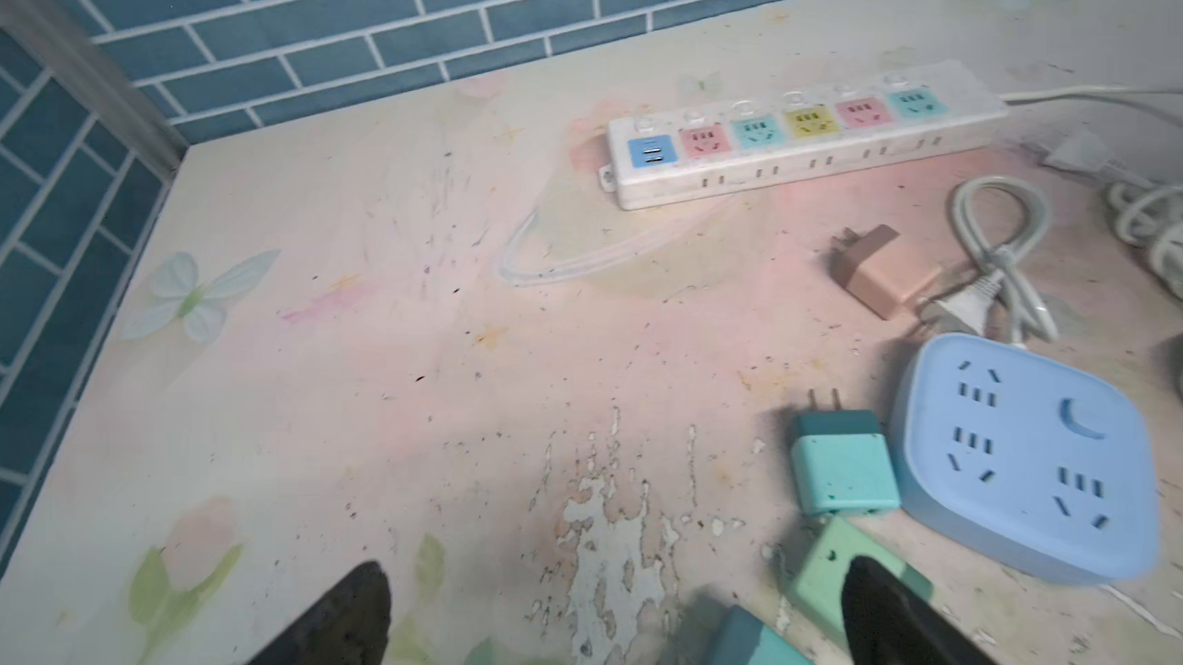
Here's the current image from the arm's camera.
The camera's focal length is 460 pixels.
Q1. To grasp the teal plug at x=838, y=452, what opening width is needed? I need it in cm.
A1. roughly 4.5 centimetres

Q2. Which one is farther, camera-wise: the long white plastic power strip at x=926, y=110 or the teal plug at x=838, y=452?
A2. the long white plastic power strip

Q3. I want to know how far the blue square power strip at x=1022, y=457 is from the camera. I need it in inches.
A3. roughly 8.4 inches

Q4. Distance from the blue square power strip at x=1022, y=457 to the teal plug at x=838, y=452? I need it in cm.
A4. roughly 8.0 centimetres

